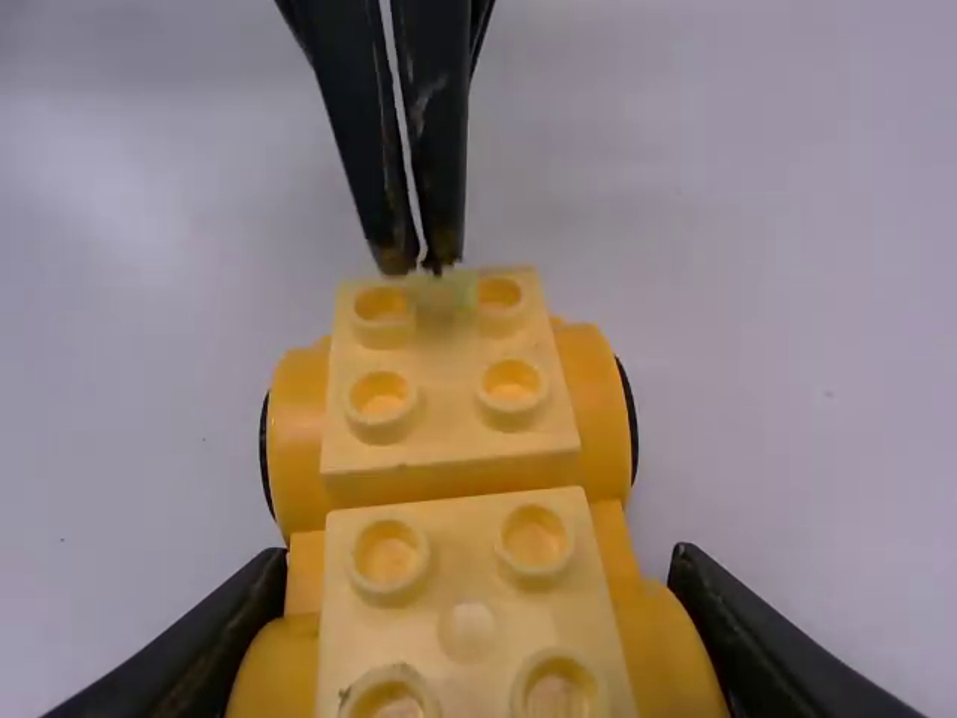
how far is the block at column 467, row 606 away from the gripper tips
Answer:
The fingertips are 0.027 meters from the block at column 467, row 606.
